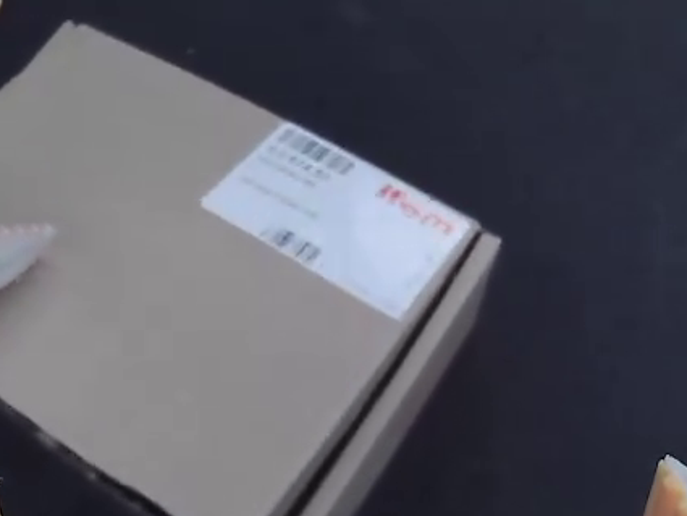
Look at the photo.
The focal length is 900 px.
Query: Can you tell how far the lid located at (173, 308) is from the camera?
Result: 26.0 centimetres.
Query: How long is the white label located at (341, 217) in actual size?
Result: 7.0 centimetres.
